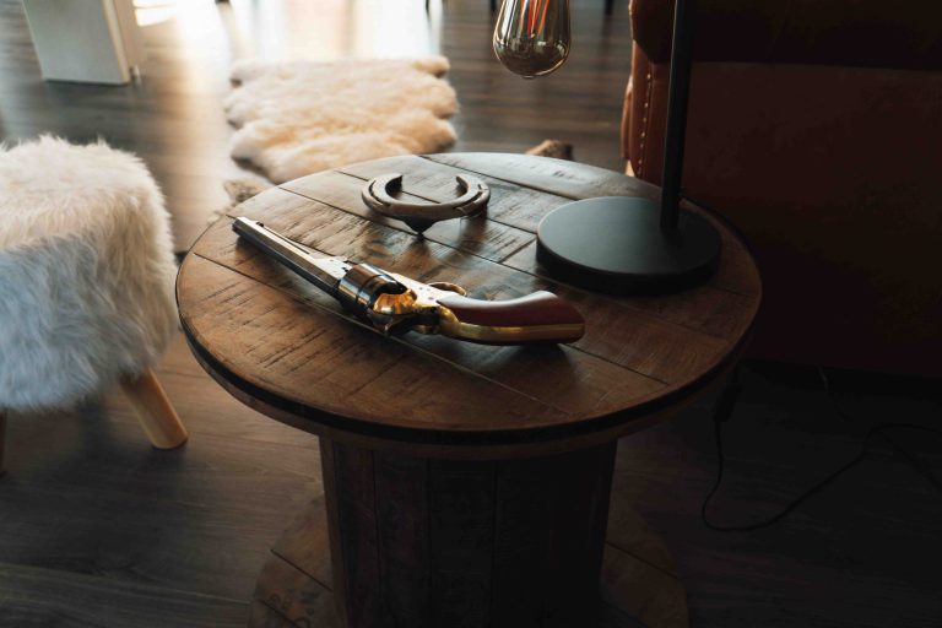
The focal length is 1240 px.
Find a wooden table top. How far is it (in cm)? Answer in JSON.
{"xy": [451, 374], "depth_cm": 101.9}
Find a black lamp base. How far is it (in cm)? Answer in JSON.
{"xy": [627, 245], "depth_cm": 116.4}
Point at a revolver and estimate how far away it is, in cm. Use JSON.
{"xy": [421, 298], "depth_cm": 106.3}
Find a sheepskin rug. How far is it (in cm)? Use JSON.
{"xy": [337, 113], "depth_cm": 296.2}
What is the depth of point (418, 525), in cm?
117.6
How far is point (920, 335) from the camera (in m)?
1.683
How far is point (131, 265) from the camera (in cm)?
155.8
